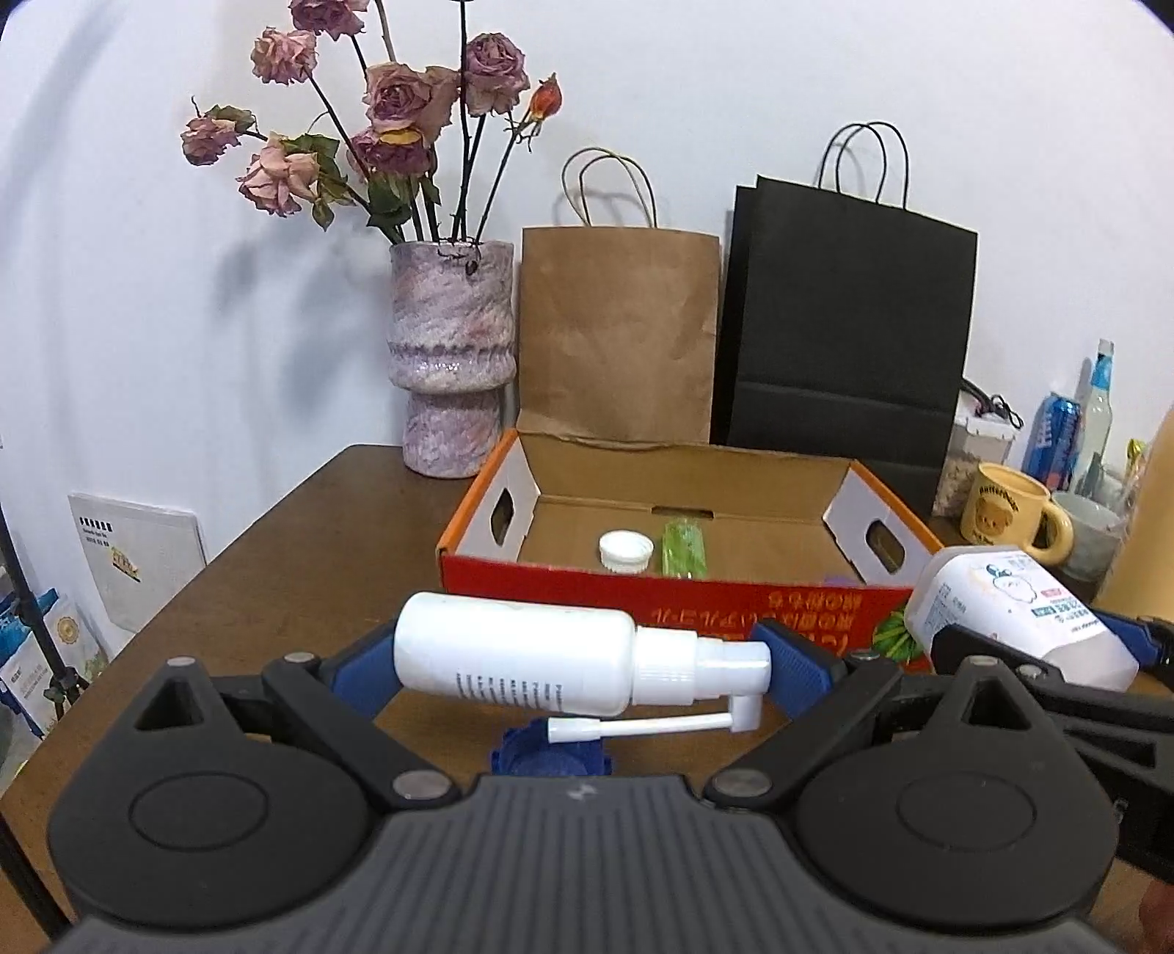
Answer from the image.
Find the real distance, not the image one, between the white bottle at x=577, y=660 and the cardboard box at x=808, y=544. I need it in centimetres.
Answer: 40.8
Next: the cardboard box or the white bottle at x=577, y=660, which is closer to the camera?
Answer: white bottle
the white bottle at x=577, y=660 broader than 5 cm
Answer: no
